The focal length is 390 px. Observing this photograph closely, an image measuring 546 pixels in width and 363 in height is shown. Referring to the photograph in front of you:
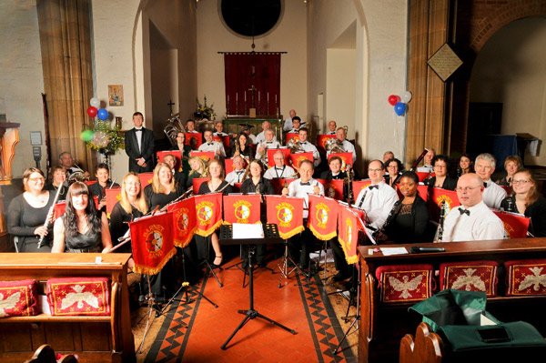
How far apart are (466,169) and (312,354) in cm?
441

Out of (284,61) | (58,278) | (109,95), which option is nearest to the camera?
(58,278)

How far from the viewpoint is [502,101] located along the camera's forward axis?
13336 mm

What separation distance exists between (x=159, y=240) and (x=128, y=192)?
37.9 inches

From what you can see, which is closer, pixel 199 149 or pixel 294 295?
pixel 294 295

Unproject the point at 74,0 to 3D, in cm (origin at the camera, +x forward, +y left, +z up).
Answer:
(877, 447, 407)

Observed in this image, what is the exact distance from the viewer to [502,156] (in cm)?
1266

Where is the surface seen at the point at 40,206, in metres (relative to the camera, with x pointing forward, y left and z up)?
(4.95, 2.95, -0.31)

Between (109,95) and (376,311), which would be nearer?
(376,311)

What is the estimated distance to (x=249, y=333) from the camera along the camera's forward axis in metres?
4.38

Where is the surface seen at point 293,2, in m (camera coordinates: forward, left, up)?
(18.50, -0.97, 8.51)

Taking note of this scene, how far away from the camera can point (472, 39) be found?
366 inches

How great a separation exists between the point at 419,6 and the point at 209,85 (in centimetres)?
1153

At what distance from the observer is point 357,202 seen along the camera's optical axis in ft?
18.6

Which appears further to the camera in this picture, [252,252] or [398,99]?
[398,99]

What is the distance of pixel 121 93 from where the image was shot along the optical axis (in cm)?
955

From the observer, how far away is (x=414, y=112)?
9500 mm

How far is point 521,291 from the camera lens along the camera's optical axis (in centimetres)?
368

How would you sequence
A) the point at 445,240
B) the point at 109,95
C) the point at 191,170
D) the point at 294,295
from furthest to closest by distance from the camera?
the point at 109,95
the point at 191,170
the point at 294,295
the point at 445,240

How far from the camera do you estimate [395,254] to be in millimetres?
3492

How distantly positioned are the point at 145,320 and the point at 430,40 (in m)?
8.46

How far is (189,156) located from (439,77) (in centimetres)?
604

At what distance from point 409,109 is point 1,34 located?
9.47 m
